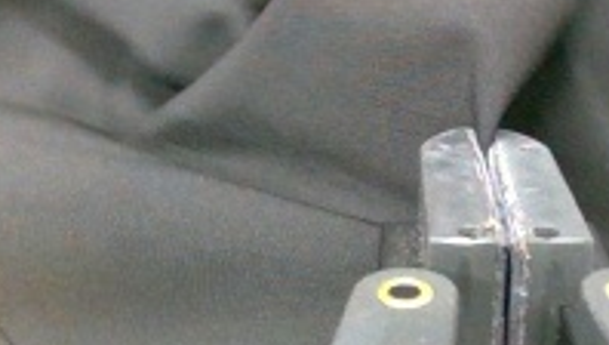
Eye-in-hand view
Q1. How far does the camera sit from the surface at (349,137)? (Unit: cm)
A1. 15.5 centimetres

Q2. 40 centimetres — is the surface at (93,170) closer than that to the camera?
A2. yep

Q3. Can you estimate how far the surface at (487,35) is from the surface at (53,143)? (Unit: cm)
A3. 12.6 centimetres

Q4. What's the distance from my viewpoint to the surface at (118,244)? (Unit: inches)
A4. 6.8 inches

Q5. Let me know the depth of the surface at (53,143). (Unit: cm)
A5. 19.9 centimetres

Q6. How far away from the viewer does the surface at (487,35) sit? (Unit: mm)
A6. 135 millimetres

